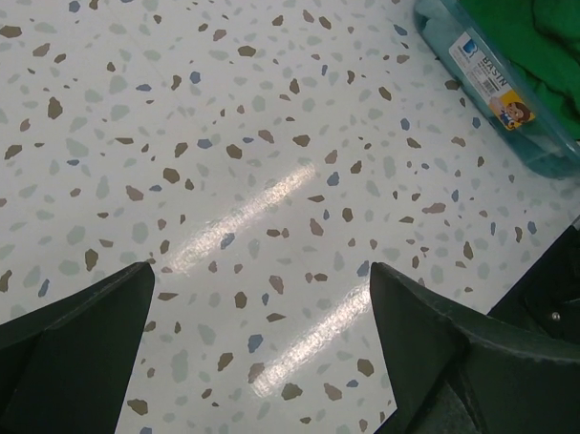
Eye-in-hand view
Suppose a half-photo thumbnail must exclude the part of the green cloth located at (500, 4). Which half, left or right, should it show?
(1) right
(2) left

2

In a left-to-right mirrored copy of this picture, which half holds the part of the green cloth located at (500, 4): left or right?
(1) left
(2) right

1

